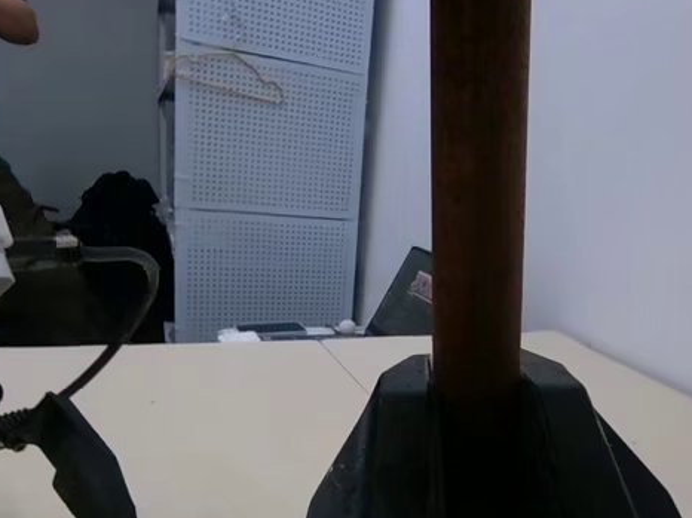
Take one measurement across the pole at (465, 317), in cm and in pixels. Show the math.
Actual size ≈ 1.1 cm
Edge pixels: (435, 317), (520, 317)
Apparent size = 520 − 435 = 85 px
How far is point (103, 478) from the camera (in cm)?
19.8
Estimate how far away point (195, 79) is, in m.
1.300
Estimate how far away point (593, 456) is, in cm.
6.7
